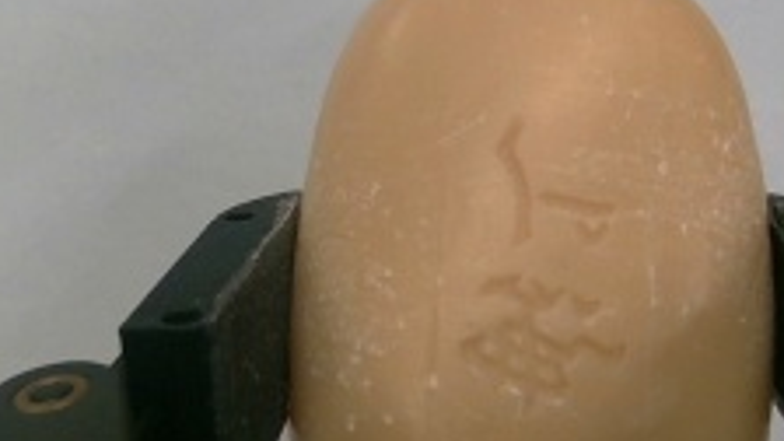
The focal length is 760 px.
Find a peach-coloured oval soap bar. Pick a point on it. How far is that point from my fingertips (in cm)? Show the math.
Where the fingertips would meet: at (513, 233), depth ≈ 10.8 cm
Peach-coloured oval soap bar: at (533, 292), depth ≈ 7.6 cm
Forward = object depth − fingertip depth = 7.6 − 10.8 = -3.2 cm
Right of the fingertips ≈ 0.1 cm
Down from the fingertips ≈ 0.7 cm
Distance = √(forward² + right² + down²) = √((-3.2)² + 0.1² + 0.7²) = 3.3 cm
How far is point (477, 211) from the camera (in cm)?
7.8
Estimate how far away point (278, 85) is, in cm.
16.7
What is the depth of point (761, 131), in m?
0.173
